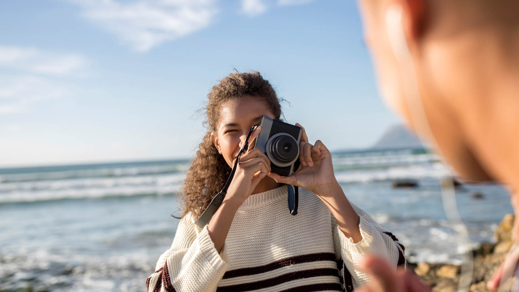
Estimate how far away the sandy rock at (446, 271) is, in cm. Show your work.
Opposite edges: (435, 270), (459, 272)
Physical size ≈ 27.3 cm
Size in pixels = sqrt((459 - 435)^2 + (272 - 270)^2) = 24 px
Focal length ≈ 400 px
Depth = focal length * physical size / size in pixels = 400 * 27.3 / 24 = 455.0 cm
